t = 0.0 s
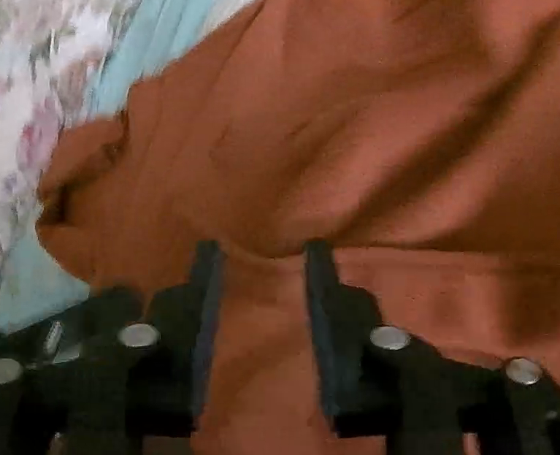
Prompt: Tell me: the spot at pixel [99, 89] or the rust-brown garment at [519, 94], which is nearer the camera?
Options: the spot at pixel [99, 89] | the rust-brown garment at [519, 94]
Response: the rust-brown garment at [519, 94]

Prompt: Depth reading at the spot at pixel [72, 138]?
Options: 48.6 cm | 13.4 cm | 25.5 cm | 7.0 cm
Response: 48.6 cm

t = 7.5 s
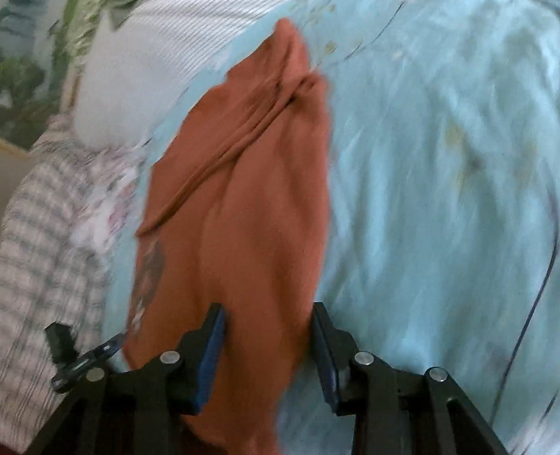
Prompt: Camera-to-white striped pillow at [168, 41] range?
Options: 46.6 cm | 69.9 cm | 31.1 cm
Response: 46.6 cm

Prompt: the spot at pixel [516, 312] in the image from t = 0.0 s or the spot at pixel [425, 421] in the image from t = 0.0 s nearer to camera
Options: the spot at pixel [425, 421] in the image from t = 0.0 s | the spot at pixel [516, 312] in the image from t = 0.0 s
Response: the spot at pixel [425, 421] in the image from t = 0.0 s

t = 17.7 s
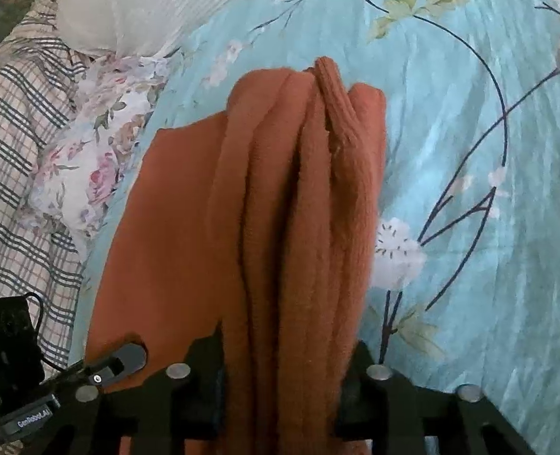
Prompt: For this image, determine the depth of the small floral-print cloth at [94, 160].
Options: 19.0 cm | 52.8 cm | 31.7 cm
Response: 52.8 cm

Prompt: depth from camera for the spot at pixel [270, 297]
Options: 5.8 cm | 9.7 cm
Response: 9.7 cm

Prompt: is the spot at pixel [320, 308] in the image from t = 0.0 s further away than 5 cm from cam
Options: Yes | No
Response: Yes

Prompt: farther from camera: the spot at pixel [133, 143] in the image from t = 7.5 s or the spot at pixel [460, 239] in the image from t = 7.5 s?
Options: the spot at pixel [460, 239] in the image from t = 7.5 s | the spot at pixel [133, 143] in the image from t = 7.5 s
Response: the spot at pixel [133, 143] in the image from t = 7.5 s

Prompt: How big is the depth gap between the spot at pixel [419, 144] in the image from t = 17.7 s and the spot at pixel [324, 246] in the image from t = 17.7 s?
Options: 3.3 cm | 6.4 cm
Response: 3.3 cm

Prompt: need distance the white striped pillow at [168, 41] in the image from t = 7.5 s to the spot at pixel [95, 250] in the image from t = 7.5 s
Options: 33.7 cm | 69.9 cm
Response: 69.9 cm

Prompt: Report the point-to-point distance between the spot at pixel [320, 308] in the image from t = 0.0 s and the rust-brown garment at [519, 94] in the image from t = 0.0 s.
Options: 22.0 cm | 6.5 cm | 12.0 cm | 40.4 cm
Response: 12.0 cm

